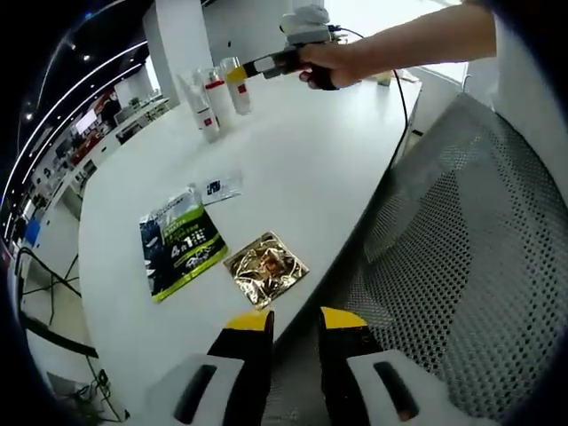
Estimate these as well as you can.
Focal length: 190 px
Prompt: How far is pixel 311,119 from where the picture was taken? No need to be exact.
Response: 375 mm

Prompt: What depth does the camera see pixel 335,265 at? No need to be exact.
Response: 179 mm

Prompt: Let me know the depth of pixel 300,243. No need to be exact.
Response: 191 mm

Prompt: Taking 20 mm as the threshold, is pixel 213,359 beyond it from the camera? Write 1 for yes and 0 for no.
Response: 1

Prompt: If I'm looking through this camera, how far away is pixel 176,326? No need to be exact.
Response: 143 mm

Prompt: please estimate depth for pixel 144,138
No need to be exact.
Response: 546 mm

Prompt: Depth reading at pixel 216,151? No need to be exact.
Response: 327 mm

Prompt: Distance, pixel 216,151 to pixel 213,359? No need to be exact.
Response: 355 mm

